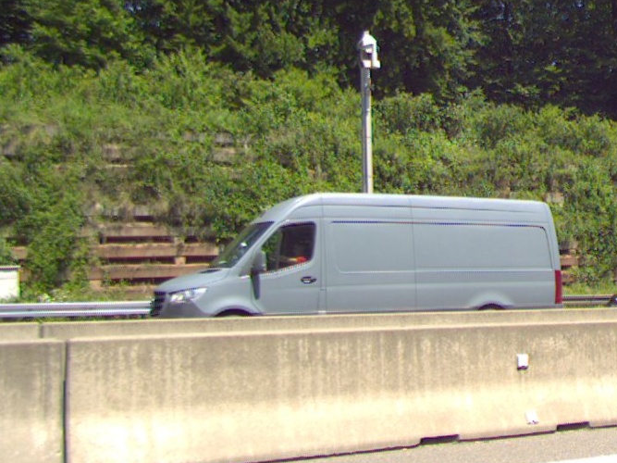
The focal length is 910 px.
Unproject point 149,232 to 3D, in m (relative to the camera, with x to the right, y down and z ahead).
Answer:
(-4.61, 0.03, 29.34)

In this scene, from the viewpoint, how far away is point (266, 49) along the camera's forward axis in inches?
1928

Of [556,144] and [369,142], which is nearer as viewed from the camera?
[369,142]

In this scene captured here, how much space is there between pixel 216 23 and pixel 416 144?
20.4m

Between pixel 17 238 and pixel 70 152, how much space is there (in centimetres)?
294

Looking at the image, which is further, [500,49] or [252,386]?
[500,49]

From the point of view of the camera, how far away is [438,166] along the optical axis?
107 ft

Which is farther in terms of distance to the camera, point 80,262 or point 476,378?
point 80,262

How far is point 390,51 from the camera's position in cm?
5041

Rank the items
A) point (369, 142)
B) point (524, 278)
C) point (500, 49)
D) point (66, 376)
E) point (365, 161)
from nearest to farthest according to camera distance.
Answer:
point (66, 376) → point (524, 278) → point (365, 161) → point (369, 142) → point (500, 49)

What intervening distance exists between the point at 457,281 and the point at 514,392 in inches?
329

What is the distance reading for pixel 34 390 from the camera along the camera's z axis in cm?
589

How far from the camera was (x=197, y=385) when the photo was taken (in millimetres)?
6204

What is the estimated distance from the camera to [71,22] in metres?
46.4

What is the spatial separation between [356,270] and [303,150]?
671 inches

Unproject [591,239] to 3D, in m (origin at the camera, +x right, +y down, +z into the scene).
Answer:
(5.19, 0.14, 16.19)

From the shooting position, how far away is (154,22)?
1911 inches

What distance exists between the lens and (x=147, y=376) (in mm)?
6105

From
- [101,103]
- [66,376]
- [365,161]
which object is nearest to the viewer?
[66,376]

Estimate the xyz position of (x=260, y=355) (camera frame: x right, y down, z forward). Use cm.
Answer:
(-30, 80, 636)

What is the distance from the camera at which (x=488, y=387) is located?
22.4 feet

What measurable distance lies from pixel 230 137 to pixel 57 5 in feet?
65.8

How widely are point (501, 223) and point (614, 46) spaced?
47.5 meters
